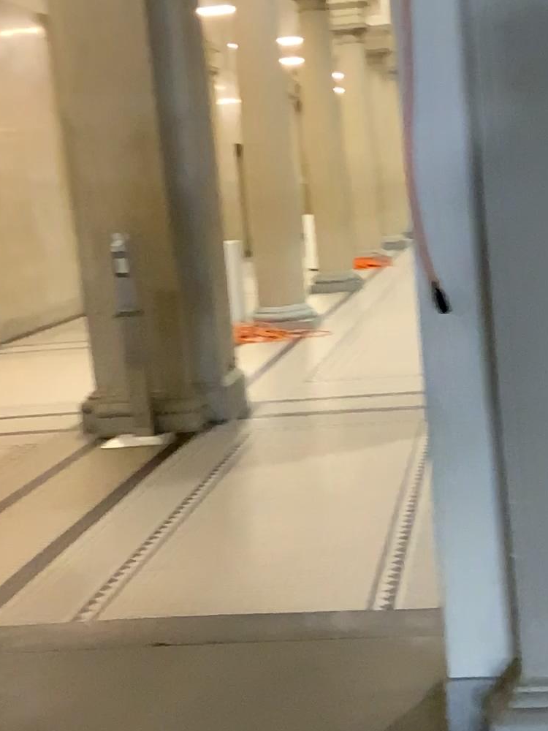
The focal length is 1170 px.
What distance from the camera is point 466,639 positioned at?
3.08 meters

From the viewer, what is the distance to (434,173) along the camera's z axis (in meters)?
2.88

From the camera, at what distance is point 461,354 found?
292cm

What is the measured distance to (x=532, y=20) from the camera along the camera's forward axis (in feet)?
8.65

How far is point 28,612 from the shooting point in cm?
452

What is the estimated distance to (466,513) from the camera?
2.99 meters

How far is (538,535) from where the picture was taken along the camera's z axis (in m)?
2.84

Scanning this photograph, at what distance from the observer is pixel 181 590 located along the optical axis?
15.0ft
